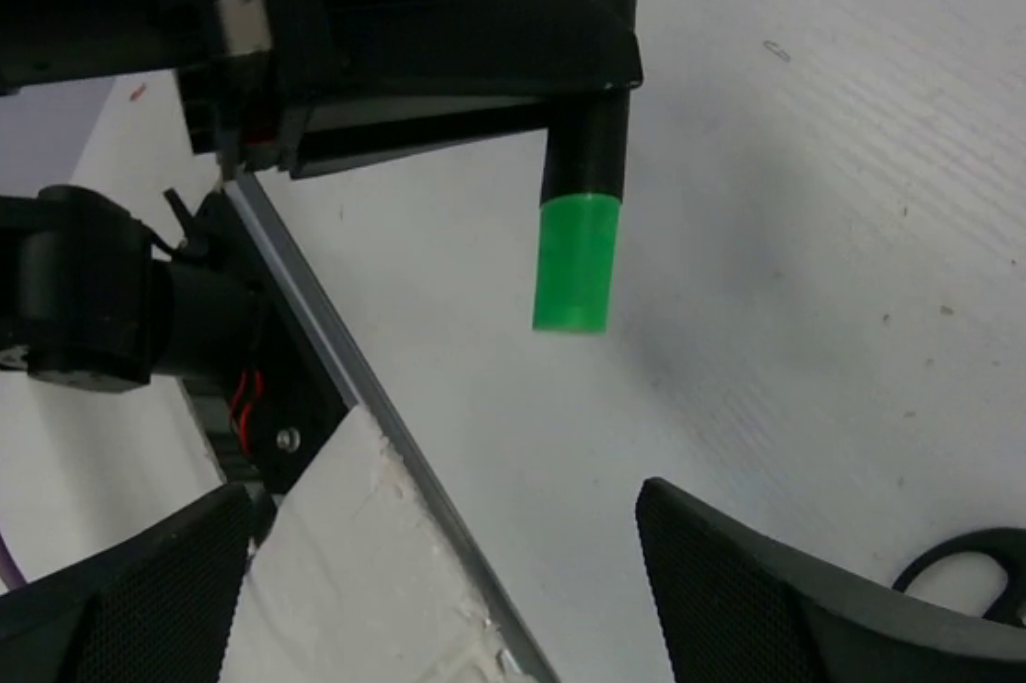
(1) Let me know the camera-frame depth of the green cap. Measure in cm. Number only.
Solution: 17.7
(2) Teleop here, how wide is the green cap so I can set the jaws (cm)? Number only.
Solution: 1.9
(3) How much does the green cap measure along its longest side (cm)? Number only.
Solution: 3.4
